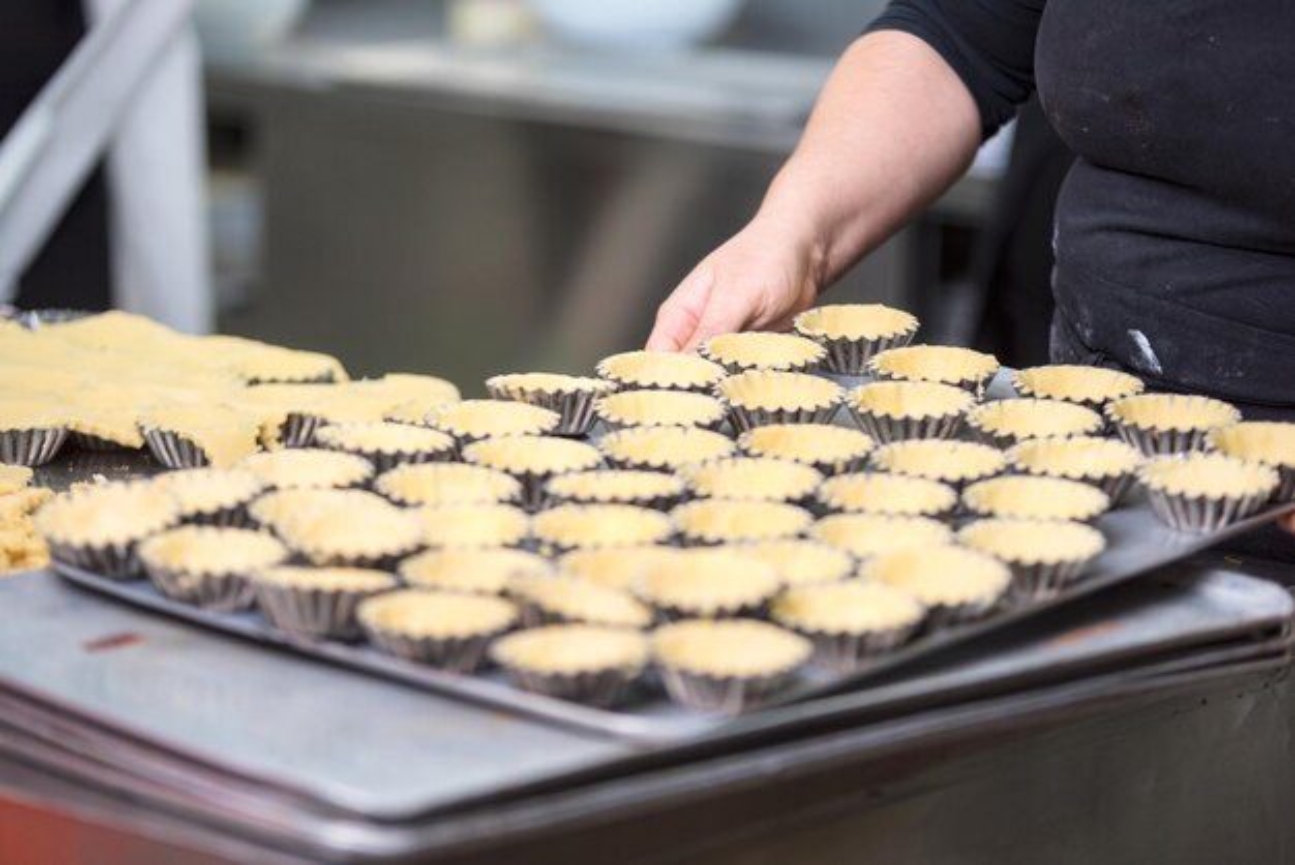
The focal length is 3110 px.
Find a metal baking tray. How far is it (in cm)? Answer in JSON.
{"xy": [654, 706], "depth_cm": 139.7}
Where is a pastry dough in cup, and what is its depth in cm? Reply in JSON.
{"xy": [437, 625], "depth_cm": 140.3}
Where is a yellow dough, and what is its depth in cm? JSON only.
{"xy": [729, 648], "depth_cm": 138.7}
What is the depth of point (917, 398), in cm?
182.5
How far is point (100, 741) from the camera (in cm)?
136.5
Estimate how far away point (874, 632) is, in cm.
141.6
